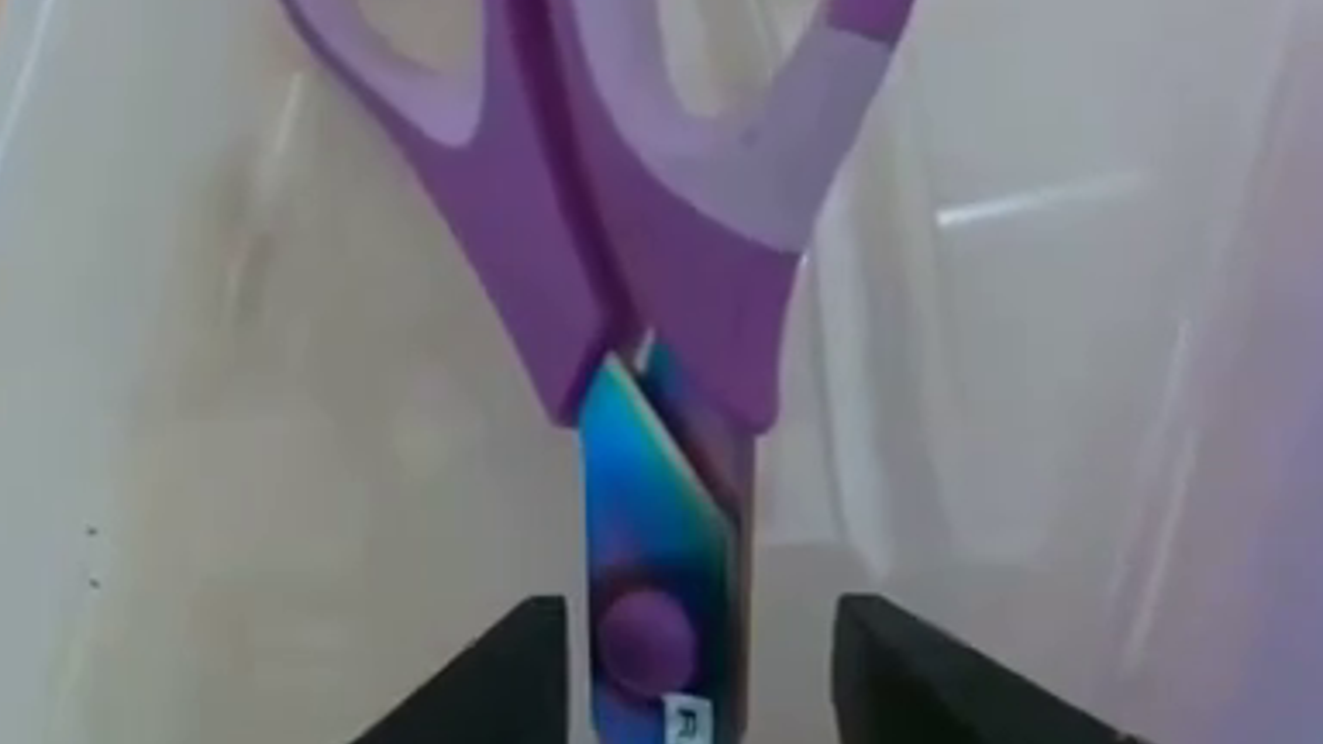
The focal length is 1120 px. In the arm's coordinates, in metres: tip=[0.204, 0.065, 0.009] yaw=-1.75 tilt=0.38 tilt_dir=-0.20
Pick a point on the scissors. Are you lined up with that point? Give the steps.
Scissors: at (628, 204)
Going straight down, the gripper lands at: (700, 636)
Gap right in the picture ≈ -0.008 m
Gap up in the picture ≈ 0.039 m
Picture right, in the arm's axes = (cos(yaw), sin(yaw)) = (cos(-1.75), sin(-1.75)) = (-0.178, -0.984)
Picture up, in the arm's axes = (-sin(yaw), cos(yaw)) = (0.984, -0.178)
Move = gap right × picture right + gap up × picture up = -0.008 × (-0.178, -0.984) + 0.039 × (0.984, -0.178) = (0.040, 0.001) m
Goal = tip + move = (0.204, 0.065) + (0.040, 0.001) = (0.244, 0.066) m
Length of the move = √(0.040² + 0.001²) = 0.040 m
Lined up (within 0.02 m)? 0.040 ≥ 0.02, so no
